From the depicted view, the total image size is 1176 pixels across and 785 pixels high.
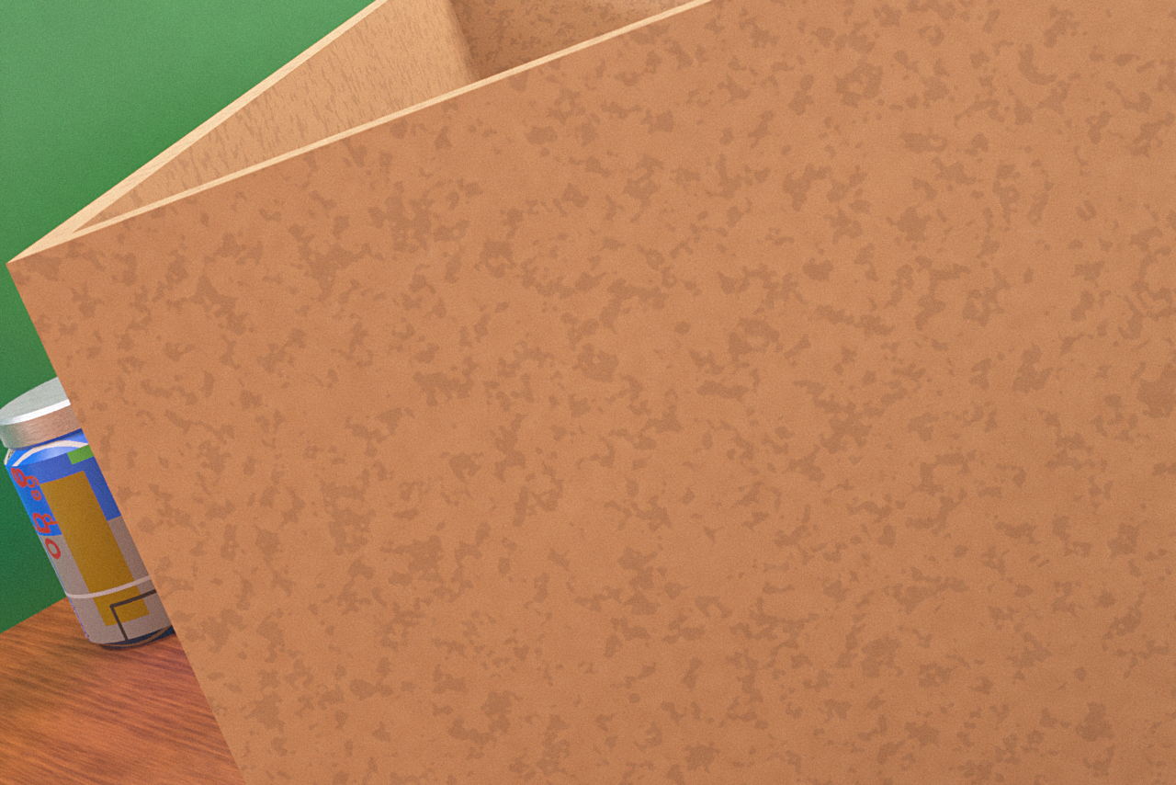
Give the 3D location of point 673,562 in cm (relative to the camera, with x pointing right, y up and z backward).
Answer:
(1.7, -3.4, -41.4)

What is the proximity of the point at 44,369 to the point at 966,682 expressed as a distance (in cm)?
70.1

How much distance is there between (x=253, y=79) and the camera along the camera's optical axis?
108.9 cm

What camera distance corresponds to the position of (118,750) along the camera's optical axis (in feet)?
2.607

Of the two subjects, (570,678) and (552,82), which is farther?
(570,678)

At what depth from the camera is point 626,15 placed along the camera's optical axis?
0.968 meters

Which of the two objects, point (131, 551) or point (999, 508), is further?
point (131, 551)

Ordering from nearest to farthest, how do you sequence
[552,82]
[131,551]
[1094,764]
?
[552,82]
[1094,764]
[131,551]

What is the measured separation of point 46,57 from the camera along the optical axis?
1025 millimetres

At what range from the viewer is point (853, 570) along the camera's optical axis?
41.2 centimetres

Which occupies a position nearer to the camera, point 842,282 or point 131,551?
point 842,282

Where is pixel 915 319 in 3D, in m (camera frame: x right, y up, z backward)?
(0.062, 0.014, -0.397)

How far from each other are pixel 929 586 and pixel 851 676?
0.081 ft

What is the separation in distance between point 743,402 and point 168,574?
12.1 cm

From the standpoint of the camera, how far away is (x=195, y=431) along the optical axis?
41.2 cm

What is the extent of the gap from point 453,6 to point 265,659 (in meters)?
0.594

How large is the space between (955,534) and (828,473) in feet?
0.091

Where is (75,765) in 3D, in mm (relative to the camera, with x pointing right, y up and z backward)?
(-196, -142, -797)

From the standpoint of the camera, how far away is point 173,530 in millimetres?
418

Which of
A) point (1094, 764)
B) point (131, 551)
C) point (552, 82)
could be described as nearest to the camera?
point (552, 82)

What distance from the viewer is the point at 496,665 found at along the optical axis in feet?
1.386

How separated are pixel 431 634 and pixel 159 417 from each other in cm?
6.9

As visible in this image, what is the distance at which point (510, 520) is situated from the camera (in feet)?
1.356
